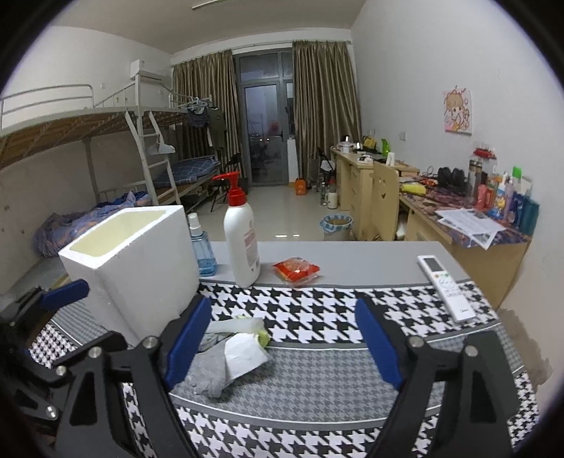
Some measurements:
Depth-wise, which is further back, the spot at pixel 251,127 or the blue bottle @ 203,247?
The spot at pixel 251,127.
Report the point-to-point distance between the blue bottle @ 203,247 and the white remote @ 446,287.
0.45 m.
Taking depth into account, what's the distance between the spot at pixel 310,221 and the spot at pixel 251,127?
2.26 m.
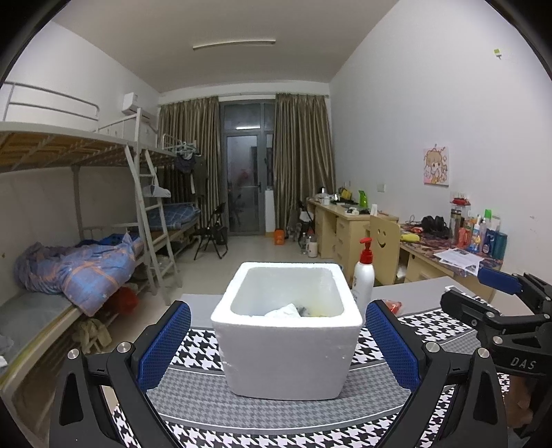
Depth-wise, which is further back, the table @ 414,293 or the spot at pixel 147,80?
The spot at pixel 147,80.
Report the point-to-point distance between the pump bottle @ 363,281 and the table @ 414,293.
0.29 m.
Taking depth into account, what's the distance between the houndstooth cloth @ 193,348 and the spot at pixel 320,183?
3.73 m.
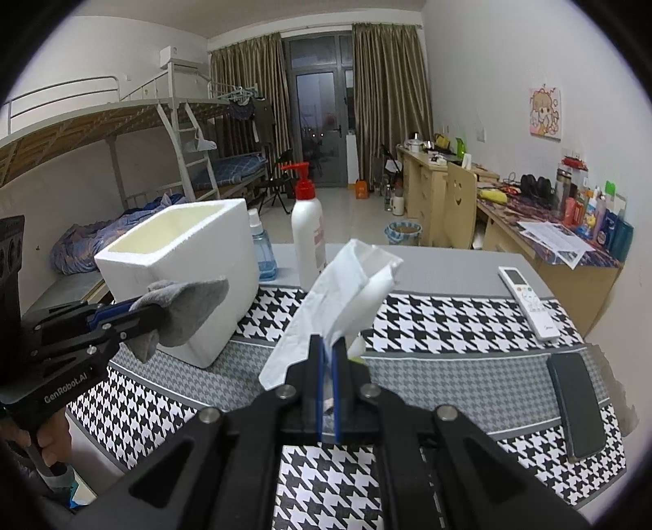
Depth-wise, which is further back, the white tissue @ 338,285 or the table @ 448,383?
The table.
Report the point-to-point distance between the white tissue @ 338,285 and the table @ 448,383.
0.22 m.
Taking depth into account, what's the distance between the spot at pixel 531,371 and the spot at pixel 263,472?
0.34 m.
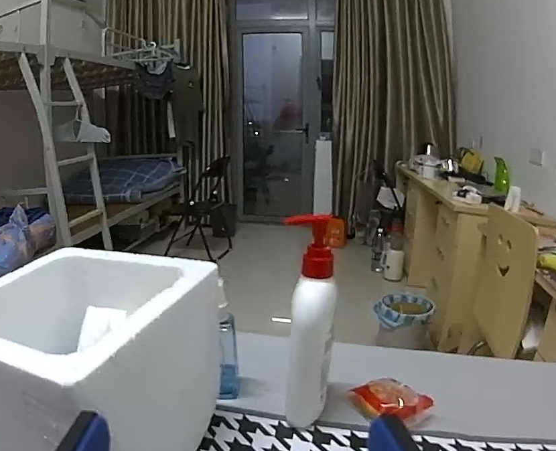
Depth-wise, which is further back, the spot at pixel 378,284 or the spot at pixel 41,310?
The spot at pixel 378,284.
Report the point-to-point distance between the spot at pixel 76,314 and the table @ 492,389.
0.47 m.
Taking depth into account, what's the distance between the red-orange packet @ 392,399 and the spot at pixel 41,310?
0.34 m.
